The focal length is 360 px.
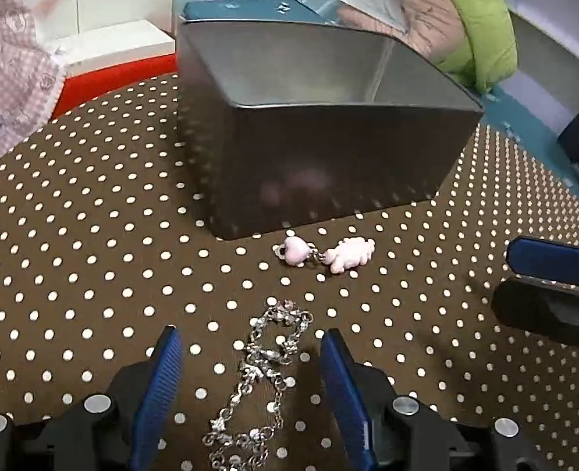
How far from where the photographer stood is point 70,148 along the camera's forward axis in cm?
17.5

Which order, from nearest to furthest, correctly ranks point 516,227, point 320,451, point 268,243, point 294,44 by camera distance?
point 320,451 → point 268,243 → point 294,44 → point 516,227

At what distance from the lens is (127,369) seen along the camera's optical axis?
3.33 inches

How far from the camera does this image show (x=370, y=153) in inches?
5.95

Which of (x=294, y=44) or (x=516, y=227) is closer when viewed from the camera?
(x=294, y=44)

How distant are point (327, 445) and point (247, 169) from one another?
105mm

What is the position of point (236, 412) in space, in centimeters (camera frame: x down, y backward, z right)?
(6.2, -11.3, -1.7)

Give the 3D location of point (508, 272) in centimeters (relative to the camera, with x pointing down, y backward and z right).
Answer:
(2.1, -18.9, 13.5)

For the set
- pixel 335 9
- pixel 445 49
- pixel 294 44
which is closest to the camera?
pixel 294 44

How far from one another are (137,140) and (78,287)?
0.099 m

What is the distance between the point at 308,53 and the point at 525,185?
0.713 ft

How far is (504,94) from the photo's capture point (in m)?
1.324

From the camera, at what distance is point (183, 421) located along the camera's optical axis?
0.349 ft

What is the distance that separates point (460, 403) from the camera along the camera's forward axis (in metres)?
0.131

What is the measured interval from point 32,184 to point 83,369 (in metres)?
0.108

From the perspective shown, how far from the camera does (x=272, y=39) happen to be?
0.597ft

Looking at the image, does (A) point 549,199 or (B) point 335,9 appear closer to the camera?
(A) point 549,199

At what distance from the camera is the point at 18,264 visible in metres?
0.125

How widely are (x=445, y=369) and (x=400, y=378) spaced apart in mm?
25

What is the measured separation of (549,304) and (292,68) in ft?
0.609

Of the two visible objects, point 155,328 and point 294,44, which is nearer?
point 155,328

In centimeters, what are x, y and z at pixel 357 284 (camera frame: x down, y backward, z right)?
(2.2, -15.9, 3.1)

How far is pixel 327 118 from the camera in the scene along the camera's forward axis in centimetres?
12.4
